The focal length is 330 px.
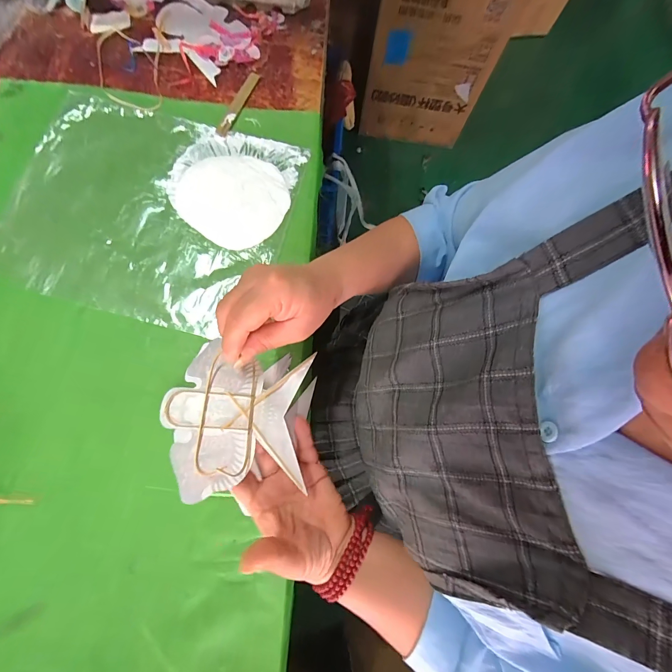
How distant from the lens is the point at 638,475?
163mm

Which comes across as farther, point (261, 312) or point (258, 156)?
point (258, 156)

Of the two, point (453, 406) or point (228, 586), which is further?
point (228, 586)

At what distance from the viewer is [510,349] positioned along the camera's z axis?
0.216 m

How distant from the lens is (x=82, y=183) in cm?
42.8

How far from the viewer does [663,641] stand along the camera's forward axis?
154mm

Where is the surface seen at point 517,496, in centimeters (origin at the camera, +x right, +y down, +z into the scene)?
(11.3, 10.0, 20.4)

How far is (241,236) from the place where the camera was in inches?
16.69

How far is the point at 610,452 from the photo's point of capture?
17.3cm

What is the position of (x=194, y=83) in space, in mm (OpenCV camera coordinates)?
(-206, -368, 477)

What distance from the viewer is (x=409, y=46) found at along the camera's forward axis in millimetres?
1006

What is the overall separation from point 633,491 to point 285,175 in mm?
466

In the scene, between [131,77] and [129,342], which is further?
[131,77]

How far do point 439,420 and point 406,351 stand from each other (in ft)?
0.204

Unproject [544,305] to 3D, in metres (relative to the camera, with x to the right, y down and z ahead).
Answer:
(0.134, -0.019, 0.211)

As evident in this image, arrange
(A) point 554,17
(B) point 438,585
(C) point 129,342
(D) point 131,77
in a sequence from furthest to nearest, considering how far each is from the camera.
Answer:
(A) point 554,17 > (D) point 131,77 > (C) point 129,342 > (B) point 438,585

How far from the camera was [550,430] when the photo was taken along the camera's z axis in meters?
0.195

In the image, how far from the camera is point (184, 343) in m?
0.384

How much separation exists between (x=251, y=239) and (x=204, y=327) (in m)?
0.130

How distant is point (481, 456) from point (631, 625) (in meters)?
0.098

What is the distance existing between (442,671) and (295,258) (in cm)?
42.8

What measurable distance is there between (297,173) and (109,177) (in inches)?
9.69

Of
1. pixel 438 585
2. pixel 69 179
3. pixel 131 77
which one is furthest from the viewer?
pixel 131 77
